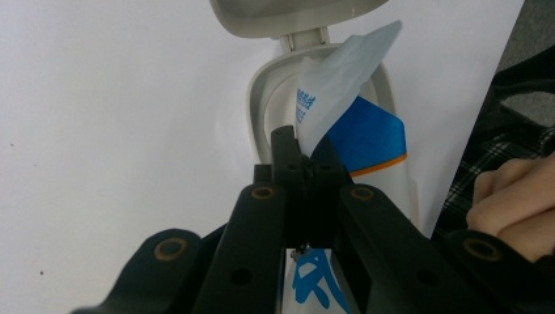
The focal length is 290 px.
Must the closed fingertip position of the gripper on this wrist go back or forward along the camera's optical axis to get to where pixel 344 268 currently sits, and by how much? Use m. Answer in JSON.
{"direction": "back", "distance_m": 0.036}

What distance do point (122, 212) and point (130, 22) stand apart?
0.520ft

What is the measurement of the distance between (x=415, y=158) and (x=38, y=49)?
33.0 centimetres

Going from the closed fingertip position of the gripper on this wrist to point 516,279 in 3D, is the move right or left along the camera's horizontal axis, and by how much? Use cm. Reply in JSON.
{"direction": "right", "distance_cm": 3.5}

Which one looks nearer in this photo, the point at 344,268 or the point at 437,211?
the point at 344,268

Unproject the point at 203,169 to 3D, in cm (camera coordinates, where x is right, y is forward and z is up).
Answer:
(-6.4, 24.4, -1.0)

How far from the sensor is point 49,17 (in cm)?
22.6

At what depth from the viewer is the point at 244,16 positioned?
12.0 centimetres

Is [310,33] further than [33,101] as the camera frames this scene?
No

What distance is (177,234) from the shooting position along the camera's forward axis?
6.5cm

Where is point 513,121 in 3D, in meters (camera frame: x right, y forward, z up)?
(0.313, 0.374, 0.048)

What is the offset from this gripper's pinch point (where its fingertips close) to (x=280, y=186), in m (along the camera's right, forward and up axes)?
(-0.009, -0.031, -0.001)

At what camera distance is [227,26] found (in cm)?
11.5

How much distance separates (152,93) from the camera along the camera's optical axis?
0.235 metres

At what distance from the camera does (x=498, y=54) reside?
24.7 centimetres

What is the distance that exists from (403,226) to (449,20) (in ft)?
0.818

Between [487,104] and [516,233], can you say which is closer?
[516,233]

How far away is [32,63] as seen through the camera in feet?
0.751

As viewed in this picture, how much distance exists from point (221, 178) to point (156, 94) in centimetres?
8.9

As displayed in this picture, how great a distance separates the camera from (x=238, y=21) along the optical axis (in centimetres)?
12.0

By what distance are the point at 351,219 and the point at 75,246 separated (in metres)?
0.270

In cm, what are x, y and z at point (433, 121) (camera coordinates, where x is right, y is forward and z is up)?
(13.8, 25.1, 3.2)

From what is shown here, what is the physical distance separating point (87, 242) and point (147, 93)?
0.141 meters

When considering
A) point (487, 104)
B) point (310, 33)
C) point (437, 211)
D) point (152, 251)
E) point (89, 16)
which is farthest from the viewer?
point (487, 104)

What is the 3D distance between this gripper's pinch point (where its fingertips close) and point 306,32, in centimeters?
6.7

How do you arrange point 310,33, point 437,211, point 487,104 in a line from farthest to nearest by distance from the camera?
point 487,104 > point 437,211 > point 310,33

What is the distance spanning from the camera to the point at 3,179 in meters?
0.238
